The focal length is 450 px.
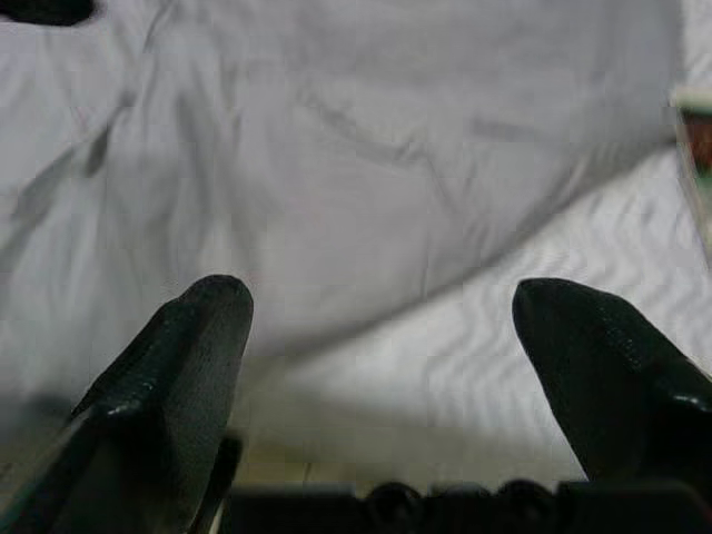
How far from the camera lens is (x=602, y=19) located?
458mm

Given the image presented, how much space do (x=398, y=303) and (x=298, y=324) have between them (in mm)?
71

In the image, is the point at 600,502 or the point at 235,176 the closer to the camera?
the point at 600,502

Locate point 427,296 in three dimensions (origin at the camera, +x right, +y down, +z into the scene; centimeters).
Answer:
(5.1, 2.4, 32.3)

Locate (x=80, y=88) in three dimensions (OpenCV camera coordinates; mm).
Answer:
(-297, -189, 484)

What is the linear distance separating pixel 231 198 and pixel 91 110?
24.3cm

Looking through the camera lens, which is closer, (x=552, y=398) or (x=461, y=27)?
(x=552, y=398)

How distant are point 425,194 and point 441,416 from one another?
0.537 feet

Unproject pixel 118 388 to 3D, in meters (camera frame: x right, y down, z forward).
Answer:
(-0.032, 0.017, 0.060)

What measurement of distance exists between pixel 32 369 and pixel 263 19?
438mm

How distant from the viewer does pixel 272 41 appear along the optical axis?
19.77 inches

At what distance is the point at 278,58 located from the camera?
0.483 metres

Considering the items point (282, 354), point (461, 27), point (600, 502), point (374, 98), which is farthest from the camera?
point (461, 27)

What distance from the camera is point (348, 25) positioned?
0.510 metres

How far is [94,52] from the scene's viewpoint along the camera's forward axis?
51.7 centimetres

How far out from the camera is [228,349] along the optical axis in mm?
89

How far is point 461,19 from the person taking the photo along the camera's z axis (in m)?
0.493

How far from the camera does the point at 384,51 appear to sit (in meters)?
0.478

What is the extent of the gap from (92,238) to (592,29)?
49.6cm

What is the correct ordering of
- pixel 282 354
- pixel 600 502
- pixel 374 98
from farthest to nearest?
1. pixel 374 98
2. pixel 282 354
3. pixel 600 502

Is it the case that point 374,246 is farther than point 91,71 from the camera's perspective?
No

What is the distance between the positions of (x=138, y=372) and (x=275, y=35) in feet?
1.736

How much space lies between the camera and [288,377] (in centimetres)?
32.9
